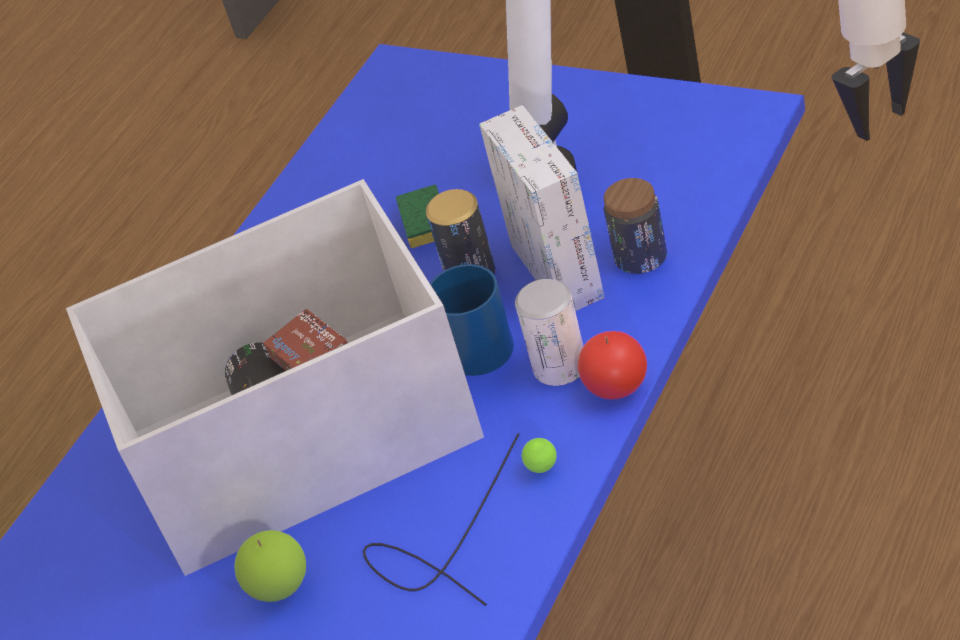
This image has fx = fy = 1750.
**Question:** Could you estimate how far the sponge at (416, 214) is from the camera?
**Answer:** 234 cm

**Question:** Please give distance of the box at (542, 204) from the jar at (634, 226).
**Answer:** 15 cm

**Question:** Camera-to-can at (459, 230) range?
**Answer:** 217 cm

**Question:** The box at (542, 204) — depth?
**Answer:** 205 cm

